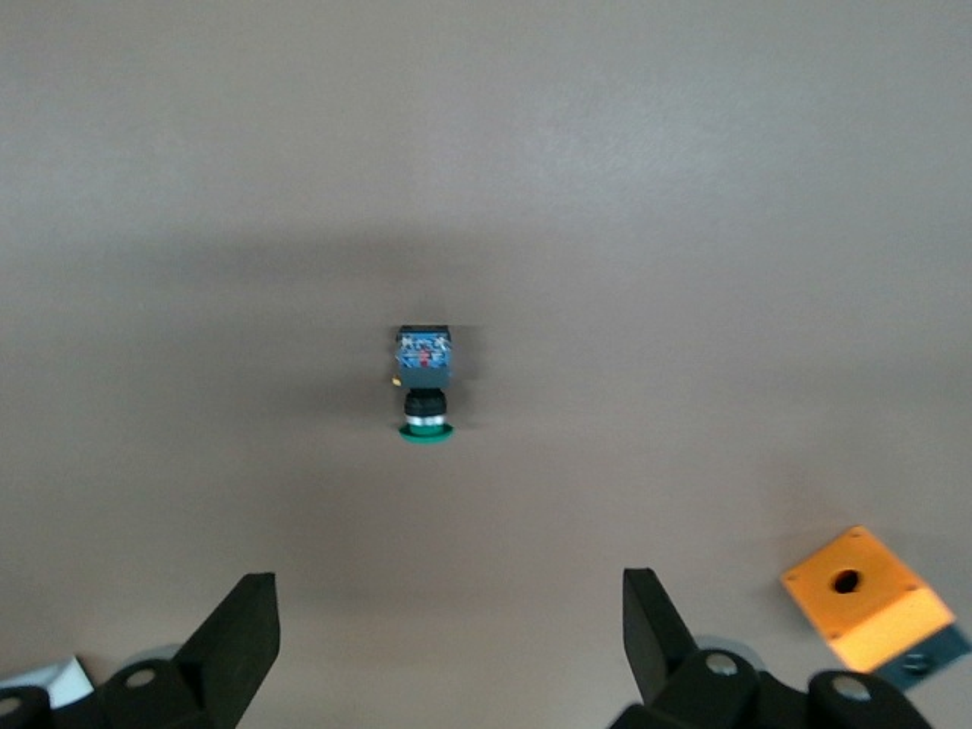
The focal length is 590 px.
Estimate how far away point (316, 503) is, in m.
0.449
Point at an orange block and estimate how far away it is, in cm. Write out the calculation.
Pixel: (872, 608)
Opposite edges: (820, 634), (907, 568)
Size in pixels = √((907 - 820)² + (634 - 568)²) = 109 px
Real size ≈ 7.2 cm
Distance = focal length · real size / size in pixels = 590 · 7.2 / 109 = 39.0 cm
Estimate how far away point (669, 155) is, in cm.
37.3
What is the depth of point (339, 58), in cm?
36.3
